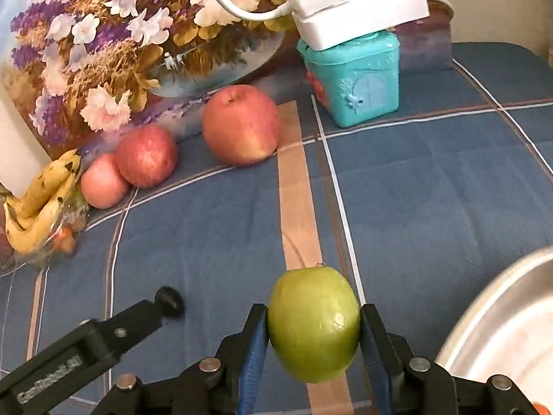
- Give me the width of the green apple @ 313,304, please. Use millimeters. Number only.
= 35
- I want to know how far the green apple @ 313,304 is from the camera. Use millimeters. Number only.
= 101
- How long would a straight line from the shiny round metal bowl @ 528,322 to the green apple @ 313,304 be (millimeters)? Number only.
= 148
